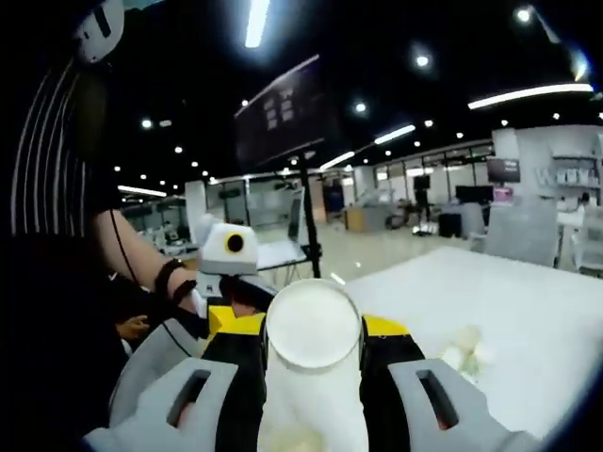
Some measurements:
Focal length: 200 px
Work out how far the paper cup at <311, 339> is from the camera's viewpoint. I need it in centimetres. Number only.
9.5

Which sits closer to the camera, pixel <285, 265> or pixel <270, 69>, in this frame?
pixel <285, 265>

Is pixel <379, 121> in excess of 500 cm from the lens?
no

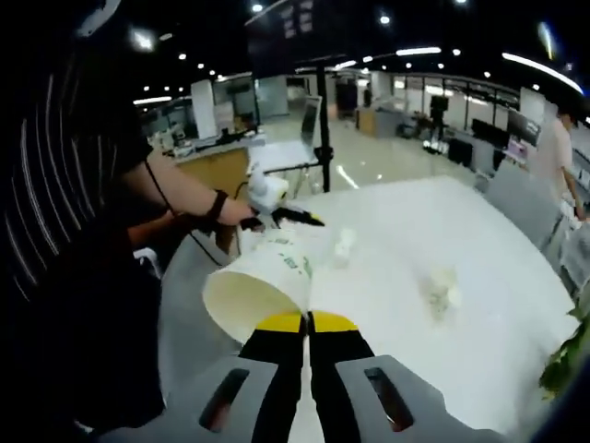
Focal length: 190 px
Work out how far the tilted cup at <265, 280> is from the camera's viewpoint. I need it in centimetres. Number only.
10.1

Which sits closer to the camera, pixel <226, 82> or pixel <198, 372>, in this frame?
pixel <198, 372>

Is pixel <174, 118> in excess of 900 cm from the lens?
no

